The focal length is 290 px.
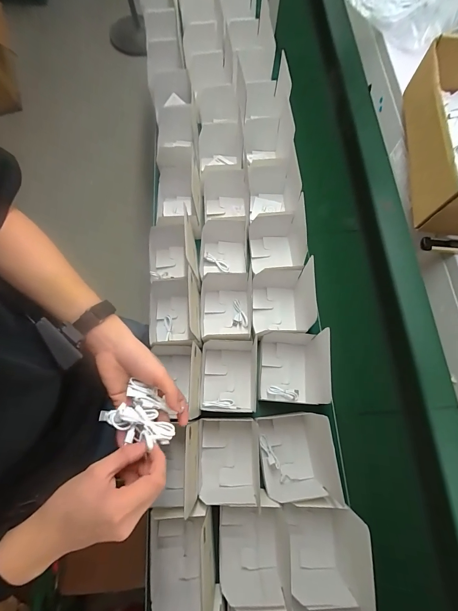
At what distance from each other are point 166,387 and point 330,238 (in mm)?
709

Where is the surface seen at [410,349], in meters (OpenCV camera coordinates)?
(0.470, 0.114, 0.760)

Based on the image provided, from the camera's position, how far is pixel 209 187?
84.5cm

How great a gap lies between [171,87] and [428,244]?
98.6 centimetres

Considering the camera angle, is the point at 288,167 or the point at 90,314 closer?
the point at 90,314

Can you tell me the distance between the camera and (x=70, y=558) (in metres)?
0.826

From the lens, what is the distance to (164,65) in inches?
38.04

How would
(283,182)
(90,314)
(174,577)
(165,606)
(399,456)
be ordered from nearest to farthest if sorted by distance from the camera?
(90,314) < (165,606) < (174,577) < (399,456) < (283,182)

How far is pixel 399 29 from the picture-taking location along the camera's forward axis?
0.415 metres

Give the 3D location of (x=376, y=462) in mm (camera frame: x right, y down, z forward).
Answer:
(370, 393, 733)

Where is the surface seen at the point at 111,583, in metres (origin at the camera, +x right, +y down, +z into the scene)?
(-0.320, 0.759, 0.802)

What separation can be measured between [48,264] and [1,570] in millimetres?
331

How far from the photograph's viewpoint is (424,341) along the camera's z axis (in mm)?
728

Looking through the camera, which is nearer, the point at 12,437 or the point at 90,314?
the point at 12,437

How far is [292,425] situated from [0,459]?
53.6cm

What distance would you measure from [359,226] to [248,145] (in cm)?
42.7

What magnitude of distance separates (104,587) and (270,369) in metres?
0.759

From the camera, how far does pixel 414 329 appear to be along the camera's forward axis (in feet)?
2.439

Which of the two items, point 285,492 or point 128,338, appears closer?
point 128,338

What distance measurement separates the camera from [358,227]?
84.8 cm

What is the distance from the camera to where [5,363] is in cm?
29.1

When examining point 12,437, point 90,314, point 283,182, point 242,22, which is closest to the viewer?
point 12,437

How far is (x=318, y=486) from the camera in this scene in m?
0.640
